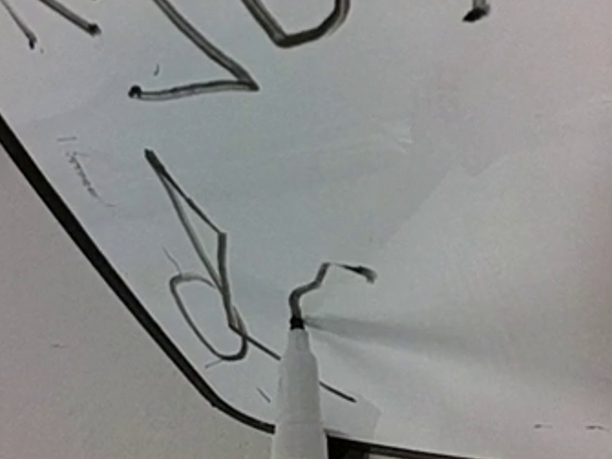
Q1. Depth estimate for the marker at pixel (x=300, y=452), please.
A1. Somewhere near 103 mm.

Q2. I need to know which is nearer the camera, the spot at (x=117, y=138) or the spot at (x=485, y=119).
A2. The nearer one is the spot at (x=485, y=119).

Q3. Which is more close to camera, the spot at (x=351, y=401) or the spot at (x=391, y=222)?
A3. It looks like the spot at (x=391, y=222) is nearer.

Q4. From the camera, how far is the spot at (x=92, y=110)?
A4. Depth: 112 mm.

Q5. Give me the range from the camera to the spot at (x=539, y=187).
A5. Approximately 88 mm.

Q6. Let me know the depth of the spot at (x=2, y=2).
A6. 99 mm from the camera.

